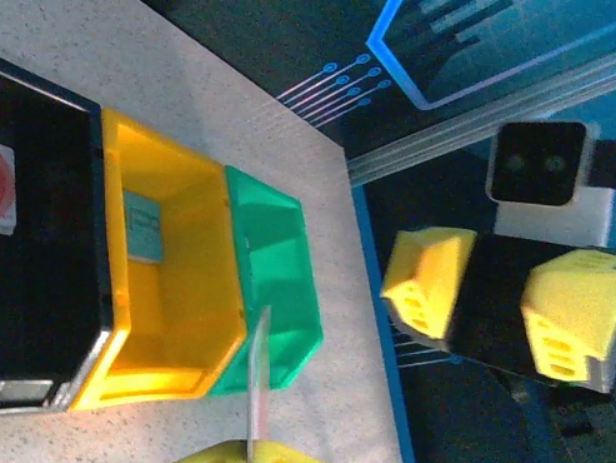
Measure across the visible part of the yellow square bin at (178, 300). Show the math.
Actual size ~ 17.9 cm
Edges: (155, 398), (182, 148)
Size in the image = sqrt((182 - 155)**2 + (398 - 148)**2) = 251 px
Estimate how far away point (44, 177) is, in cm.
30.9
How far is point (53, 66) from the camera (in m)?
0.38
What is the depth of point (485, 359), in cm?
24.7
